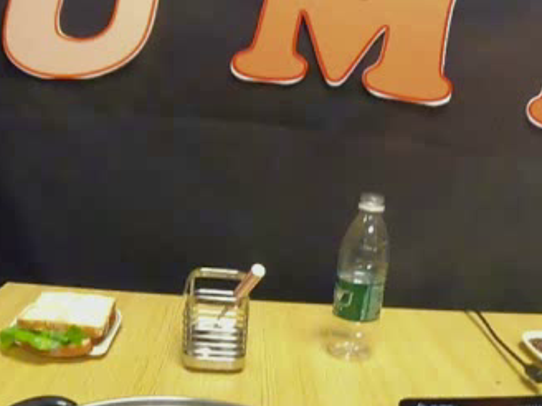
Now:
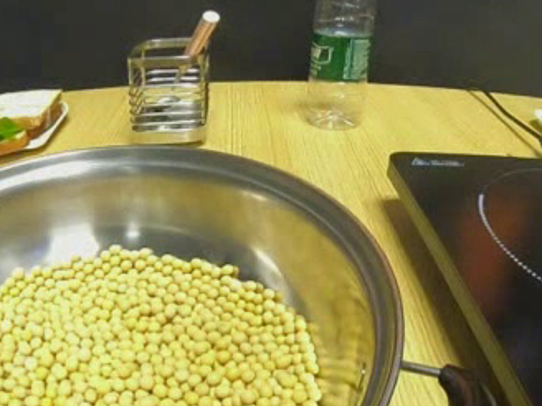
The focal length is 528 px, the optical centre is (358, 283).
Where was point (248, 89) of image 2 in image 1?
[278, 312]
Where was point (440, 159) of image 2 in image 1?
[438, 403]
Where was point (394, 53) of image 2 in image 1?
[403, 273]
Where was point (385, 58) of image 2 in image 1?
[396, 283]
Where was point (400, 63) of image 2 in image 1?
[408, 281]
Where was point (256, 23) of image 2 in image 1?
[282, 238]
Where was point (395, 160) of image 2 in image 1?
[403, 405]
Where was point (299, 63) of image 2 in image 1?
[319, 275]
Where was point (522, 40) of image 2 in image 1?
[514, 254]
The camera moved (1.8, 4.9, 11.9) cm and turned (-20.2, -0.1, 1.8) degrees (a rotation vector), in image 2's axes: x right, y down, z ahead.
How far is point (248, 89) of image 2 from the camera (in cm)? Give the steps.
In image 1: (278, 312)
Lens distortion: too large to triangulate
Depth by eye ≈ 62.6 cm
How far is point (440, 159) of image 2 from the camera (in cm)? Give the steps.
In image 1: (438, 403)
Lens distortion: too large to triangulate
Depth by eye ≈ 37.4 cm
